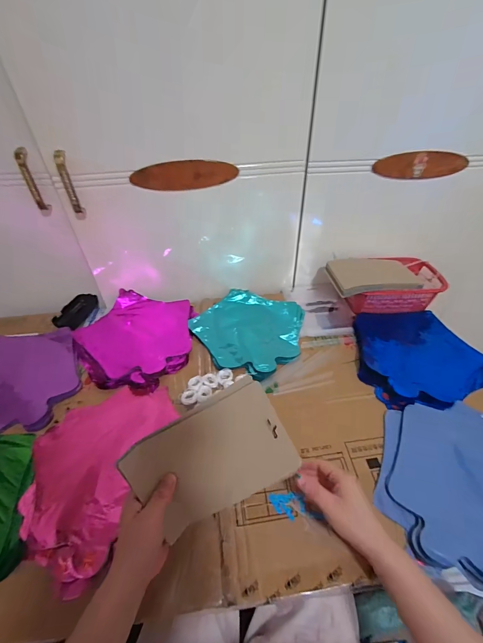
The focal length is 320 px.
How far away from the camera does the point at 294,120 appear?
0.640 meters

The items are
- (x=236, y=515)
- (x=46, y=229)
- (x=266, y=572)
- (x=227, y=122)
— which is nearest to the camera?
(x=266, y=572)

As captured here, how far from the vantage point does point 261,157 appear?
0.662 meters

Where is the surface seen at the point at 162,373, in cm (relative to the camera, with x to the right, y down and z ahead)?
(-14.4, 9.7, 58.2)

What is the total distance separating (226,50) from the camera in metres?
0.585

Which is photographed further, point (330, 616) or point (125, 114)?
point (125, 114)

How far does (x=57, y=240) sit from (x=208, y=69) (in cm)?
81.9

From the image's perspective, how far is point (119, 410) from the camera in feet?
1.725

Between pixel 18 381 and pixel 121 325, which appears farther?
pixel 121 325

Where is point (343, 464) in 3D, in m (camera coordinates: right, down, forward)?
(0.153, 0.214, 0.460)

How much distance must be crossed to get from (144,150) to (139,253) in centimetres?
19.5

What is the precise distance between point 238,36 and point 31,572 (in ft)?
2.848

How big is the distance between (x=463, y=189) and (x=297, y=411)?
22.80 inches

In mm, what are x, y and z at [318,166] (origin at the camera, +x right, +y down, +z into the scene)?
(153, -304, 637)

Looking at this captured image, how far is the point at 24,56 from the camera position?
478mm

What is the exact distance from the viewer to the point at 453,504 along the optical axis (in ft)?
1.364

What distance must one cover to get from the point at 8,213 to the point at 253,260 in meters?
0.801

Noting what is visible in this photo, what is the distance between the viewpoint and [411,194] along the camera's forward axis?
2.180 ft

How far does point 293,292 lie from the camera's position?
79.7 cm

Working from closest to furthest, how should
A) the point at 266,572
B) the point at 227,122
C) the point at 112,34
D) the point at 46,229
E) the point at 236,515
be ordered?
the point at 266,572 < the point at 236,515 < the point at 112,34 < the point at 227,122 < the point at 46,229

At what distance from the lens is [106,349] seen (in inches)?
24.52

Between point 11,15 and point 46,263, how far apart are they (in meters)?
0.802

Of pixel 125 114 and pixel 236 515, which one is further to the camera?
pixel 125 114
